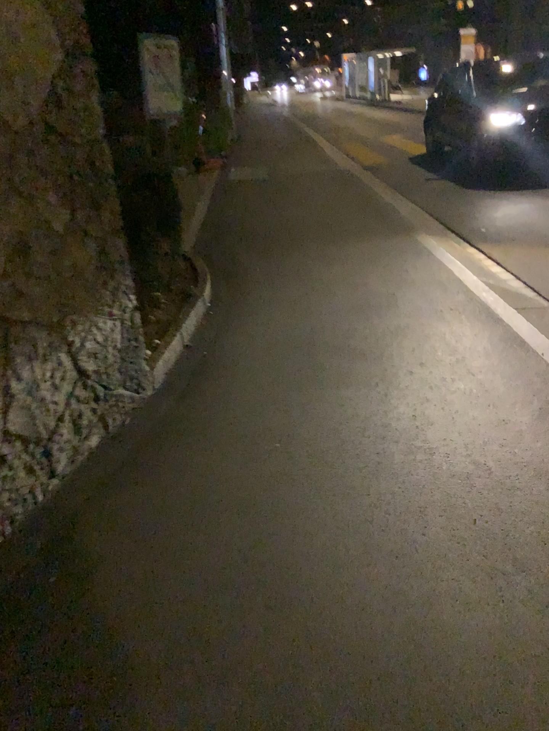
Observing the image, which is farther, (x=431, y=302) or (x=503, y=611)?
(x=431, y=302)

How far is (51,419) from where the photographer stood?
237cm

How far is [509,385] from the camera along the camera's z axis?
3066 millimetres

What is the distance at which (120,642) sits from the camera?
1.71 m

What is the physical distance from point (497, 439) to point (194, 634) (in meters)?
1.53

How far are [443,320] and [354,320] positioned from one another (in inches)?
22.6

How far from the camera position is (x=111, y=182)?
9.07ft

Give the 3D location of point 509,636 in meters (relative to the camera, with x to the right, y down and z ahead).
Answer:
(0.65, 0.77, 1.67)

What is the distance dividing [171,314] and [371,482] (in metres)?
2.12

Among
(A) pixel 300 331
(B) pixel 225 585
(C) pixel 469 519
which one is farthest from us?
(A) pixel 300 331

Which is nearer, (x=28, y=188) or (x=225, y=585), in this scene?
(x=225, y=585)

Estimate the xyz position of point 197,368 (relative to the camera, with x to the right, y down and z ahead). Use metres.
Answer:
(-0.42, 0.06, 3.39)

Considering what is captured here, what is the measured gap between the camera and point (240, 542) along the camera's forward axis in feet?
6.76

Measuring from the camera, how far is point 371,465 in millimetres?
2461

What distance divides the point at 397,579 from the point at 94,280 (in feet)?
5.56

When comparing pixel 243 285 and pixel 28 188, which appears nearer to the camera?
pixel 28 188

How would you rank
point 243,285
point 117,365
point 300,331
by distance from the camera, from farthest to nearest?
point 243,285
point 300,331
point 117,365

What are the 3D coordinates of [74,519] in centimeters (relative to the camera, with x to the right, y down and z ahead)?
(-72, 59, 221)

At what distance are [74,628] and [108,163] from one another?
75.1 inches

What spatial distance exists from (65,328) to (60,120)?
0.80 meters

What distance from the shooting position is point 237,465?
2494mm

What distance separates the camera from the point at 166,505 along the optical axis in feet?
7.44

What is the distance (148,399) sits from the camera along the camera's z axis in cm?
305
